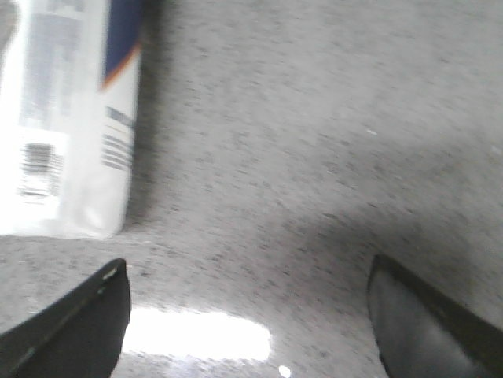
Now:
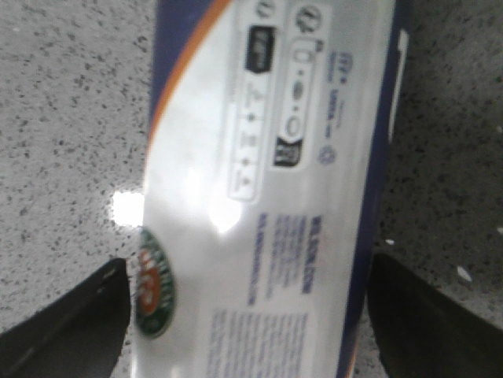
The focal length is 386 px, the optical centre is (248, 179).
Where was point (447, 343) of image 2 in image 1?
on the gripper
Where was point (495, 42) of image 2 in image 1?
out of view
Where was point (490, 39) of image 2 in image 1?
out of view
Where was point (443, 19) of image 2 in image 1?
out of view
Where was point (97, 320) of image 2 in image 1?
on the gripper
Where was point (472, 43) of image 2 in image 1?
out of view
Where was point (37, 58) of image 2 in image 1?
out of view
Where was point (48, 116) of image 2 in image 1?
out of view
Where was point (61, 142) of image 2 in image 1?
out of view
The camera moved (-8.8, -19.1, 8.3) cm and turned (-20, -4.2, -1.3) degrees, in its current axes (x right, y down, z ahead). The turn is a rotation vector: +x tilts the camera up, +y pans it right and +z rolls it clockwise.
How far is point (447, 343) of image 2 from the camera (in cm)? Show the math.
Match in image 1: it moves with the camera, so can't triangulate
Depth ≈ 7.4 cm
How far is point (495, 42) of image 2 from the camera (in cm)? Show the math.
Match in image 1: out of view, so can't triangulate
Depth ≈ 14.6 cm
